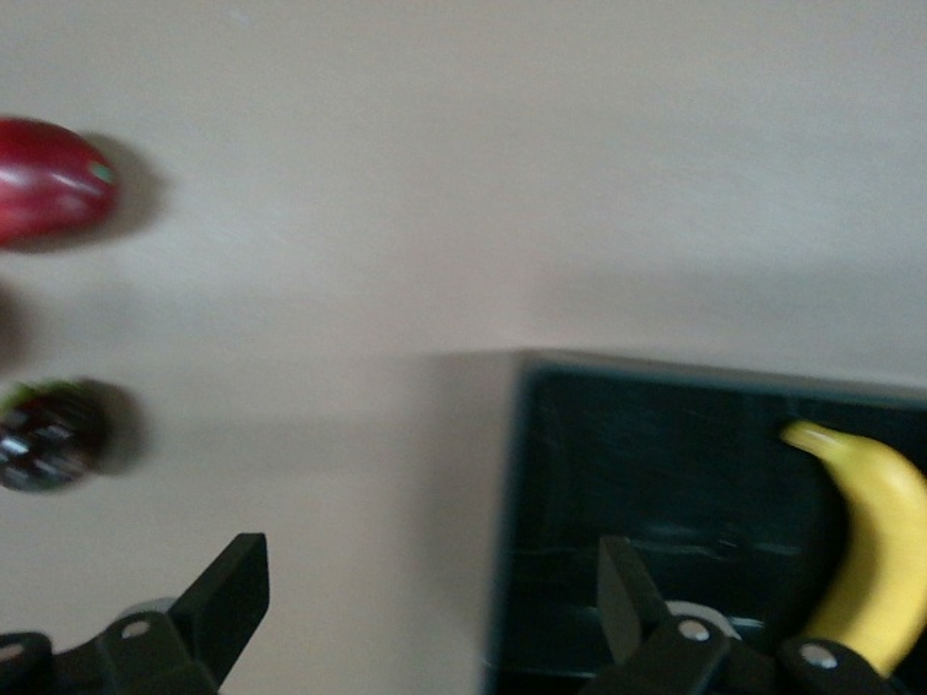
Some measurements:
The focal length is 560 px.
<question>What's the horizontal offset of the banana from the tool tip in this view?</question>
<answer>right by 252 mm</answer>
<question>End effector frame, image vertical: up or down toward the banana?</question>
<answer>down</answer>
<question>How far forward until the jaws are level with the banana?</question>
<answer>around 160 mm</answer>
